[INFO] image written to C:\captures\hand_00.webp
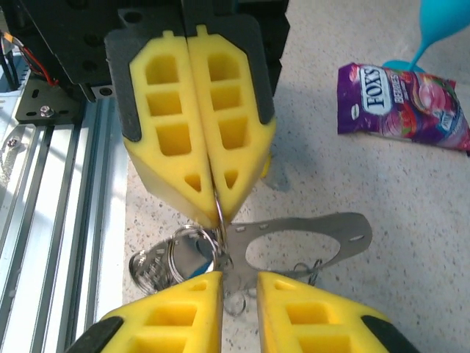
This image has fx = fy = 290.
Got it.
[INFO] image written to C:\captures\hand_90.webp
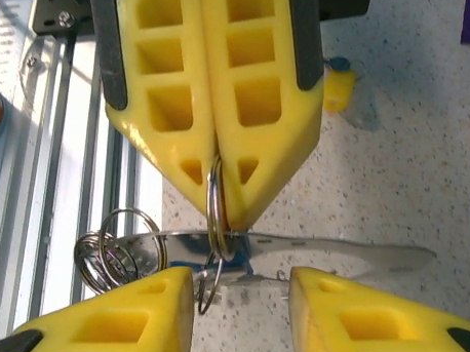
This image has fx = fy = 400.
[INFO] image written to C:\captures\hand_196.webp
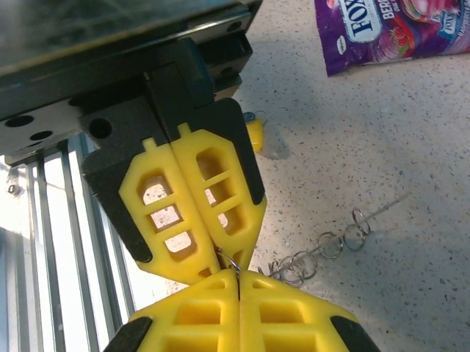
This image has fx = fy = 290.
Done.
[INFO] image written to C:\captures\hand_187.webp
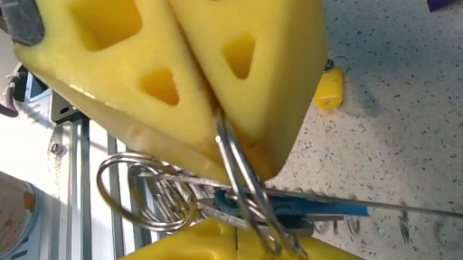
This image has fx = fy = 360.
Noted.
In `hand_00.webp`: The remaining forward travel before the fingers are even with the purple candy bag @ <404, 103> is 11.5in.
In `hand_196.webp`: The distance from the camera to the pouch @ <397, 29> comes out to 11.9in.
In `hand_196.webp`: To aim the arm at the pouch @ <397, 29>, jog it 6.6in to the right and 3.2in up.
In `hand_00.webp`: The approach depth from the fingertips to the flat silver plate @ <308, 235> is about 6.3in.
